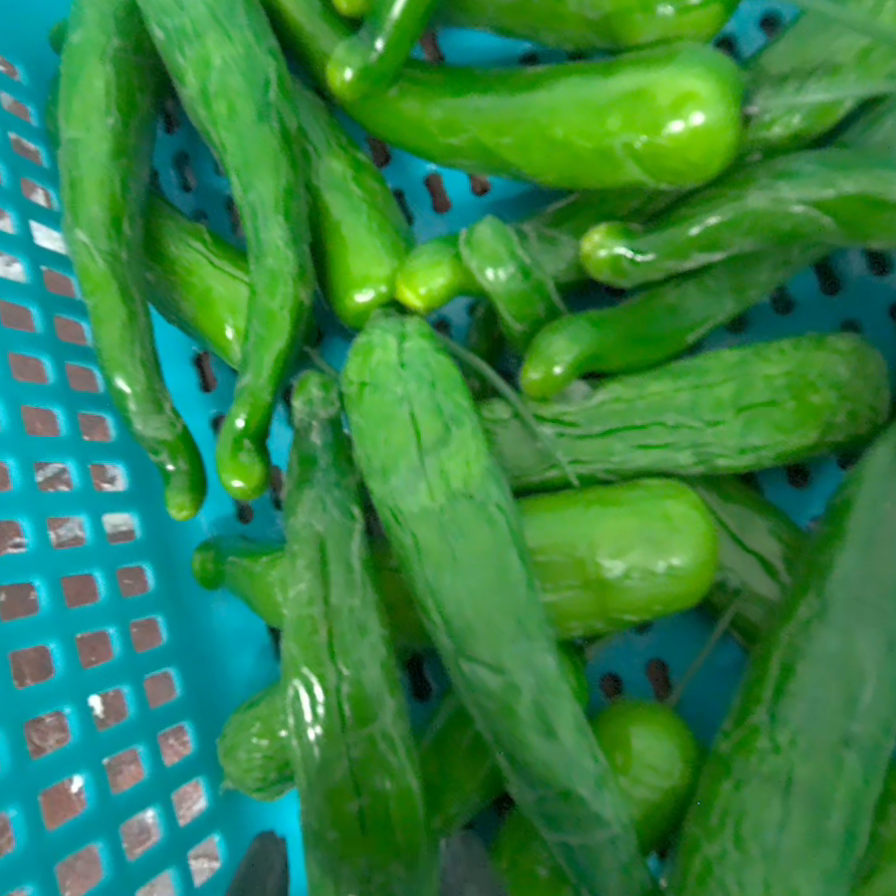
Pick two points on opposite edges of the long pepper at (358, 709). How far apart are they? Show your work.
Physical size ≈ 1.9 cm
Edge pixels: (288, 717), (406, 705)
Apparent size = √((406 − 288)² + (717 − 705)²) = 119 px
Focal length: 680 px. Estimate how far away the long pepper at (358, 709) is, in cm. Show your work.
Distance from the camera = focal length × physical size / apparent size = 680 × 1.9 / 119 = 10.9 cm
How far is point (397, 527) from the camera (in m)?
0.109
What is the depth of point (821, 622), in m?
0.102
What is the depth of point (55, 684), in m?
0.129
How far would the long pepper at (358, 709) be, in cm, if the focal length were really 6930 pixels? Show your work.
Distance from the camera = focal length × physical size / apparent size = 6930 × 1.9 / 119 = 110.6 cm
